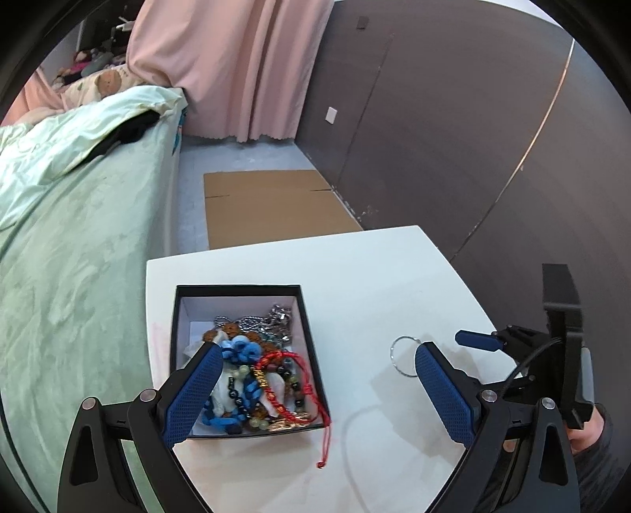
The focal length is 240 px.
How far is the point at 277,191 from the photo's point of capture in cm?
118.2

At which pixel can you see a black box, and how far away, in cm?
(237, 289), 19.1 cm

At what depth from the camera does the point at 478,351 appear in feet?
0.91

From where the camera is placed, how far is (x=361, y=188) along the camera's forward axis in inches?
43.45

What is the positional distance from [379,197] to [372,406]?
948 mm

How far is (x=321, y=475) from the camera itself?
15.4cm

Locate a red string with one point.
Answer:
[325, 446]

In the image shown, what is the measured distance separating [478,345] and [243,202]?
1.08 m

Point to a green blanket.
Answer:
[78,256]

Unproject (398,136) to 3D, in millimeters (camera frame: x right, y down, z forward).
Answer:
(325, -552, 820)

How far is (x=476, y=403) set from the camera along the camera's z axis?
6.1 cm

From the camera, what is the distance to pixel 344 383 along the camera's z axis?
21.9 centimetres

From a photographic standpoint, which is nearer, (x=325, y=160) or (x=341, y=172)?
(x=341, y=172)

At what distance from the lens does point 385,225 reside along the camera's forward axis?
1.00 meters

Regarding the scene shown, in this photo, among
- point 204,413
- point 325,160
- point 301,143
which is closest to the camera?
point 204,413

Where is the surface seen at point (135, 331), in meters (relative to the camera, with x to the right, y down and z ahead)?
(-0.187, 0.059, 0.194)

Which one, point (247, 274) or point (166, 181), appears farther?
point (166, 181)

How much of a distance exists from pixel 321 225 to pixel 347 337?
34.73 inches

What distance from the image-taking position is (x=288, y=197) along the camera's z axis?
116.9cm

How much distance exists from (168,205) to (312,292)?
539mm
